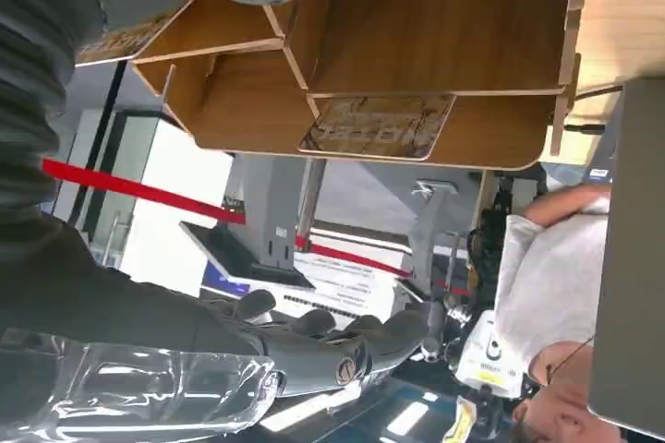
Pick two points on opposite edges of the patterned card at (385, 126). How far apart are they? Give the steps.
Real size ~ 5.3 cm
Edge pixels: (310, 126), (442, 126)
Size in the image = 442 - 310 = 132 px
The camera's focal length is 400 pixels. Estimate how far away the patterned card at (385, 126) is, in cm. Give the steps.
Distance from the camera = focal length * real size / size in the image = 400 * 5.3 / 132 = 16.1 cm
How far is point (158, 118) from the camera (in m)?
2.93
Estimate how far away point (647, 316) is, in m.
0.21
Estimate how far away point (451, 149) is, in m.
0.17
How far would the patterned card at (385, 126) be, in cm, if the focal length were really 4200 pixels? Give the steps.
Distance from the camera = focal length * real size / size in the image = 4200 * 5.3 / 132 = 168.6 cm
